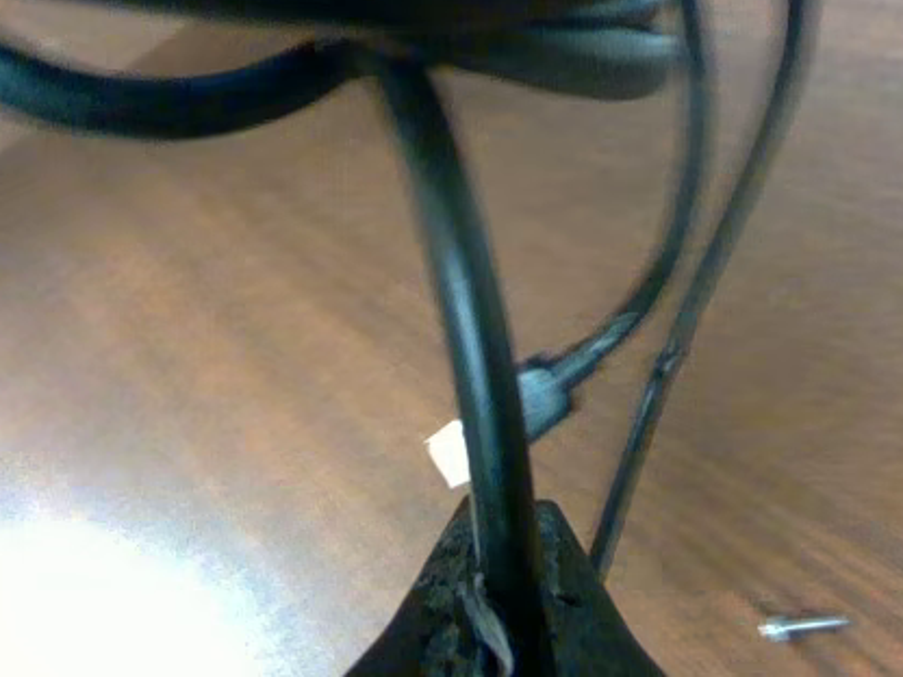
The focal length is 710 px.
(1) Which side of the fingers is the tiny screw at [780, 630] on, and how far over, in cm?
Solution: 7.9 centimetres right, more or less.
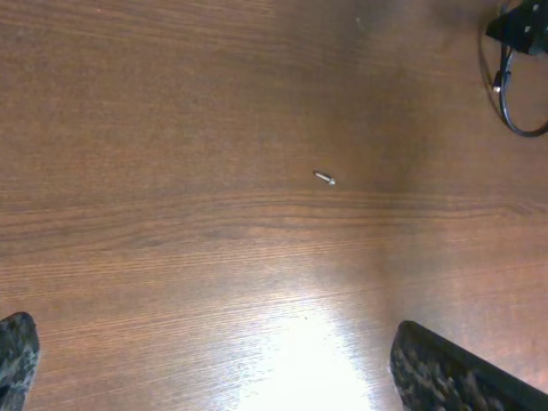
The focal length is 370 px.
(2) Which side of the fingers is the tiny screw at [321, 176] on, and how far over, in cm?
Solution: 10.0 centimetres right, more or less.
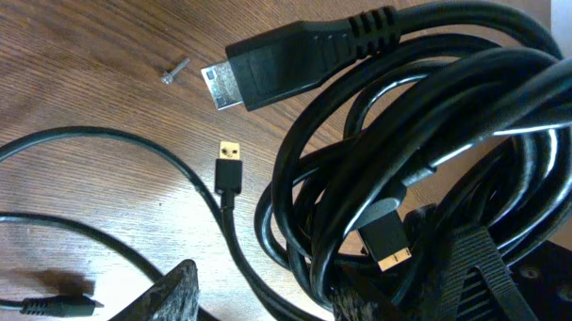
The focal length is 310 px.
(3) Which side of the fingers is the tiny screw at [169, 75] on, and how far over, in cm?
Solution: 6.5 centimetres left, more or less.
